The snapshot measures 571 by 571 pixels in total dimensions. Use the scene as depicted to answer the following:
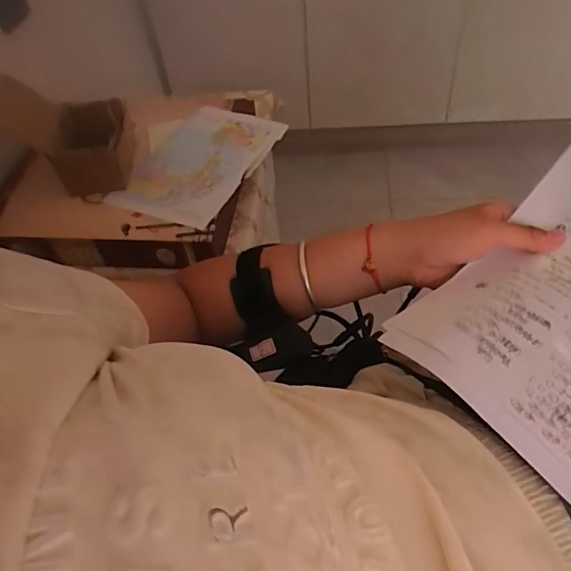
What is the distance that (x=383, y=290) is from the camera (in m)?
0.394

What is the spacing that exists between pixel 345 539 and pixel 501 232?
25.0 cm

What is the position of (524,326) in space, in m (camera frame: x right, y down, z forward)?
(0.151, 0.026, 0.302)

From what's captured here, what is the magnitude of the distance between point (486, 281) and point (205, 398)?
0.794 feet

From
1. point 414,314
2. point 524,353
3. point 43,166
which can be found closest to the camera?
point 524,353

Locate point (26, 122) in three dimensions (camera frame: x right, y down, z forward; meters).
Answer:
(-0.353, -0.222, 0.650)

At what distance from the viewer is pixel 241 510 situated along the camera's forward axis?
0.486ft

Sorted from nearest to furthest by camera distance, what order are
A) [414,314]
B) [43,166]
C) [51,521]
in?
1. [51,521]
2. [414,314]
3. [43,166]

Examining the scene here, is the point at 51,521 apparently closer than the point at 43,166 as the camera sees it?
Yes

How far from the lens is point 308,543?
154mm

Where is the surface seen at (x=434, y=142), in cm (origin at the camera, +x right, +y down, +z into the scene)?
(44.2, -42.3, 141.5)

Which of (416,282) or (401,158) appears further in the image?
(401,158)

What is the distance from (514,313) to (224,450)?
0.753 feet

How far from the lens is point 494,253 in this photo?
0.348 metres

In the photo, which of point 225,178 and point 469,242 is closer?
point 469,242

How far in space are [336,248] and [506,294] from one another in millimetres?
127

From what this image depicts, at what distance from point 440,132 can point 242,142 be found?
0.869 meters

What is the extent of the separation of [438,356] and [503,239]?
111 mm

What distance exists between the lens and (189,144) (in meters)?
0.754

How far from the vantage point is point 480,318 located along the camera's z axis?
0.311m

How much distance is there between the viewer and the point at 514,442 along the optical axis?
26.3 centimetres

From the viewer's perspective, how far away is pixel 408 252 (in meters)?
0.358

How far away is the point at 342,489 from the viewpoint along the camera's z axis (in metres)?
0.199
